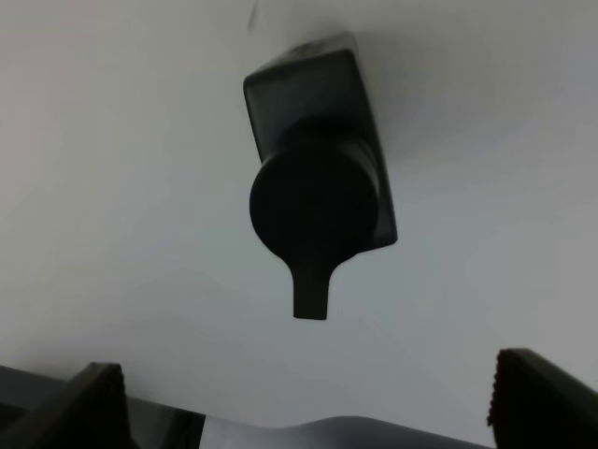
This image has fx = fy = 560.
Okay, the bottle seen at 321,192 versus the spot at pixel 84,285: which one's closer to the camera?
the bottle seen at 321,192

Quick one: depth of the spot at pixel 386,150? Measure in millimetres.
The depth is 267 mm.

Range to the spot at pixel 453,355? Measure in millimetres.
That's 307 mm.

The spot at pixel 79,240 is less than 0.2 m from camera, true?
no

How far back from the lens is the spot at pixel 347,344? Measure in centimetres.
Looks like 31.2 cm.

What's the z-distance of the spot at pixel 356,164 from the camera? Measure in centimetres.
Close to 13.2 cm.

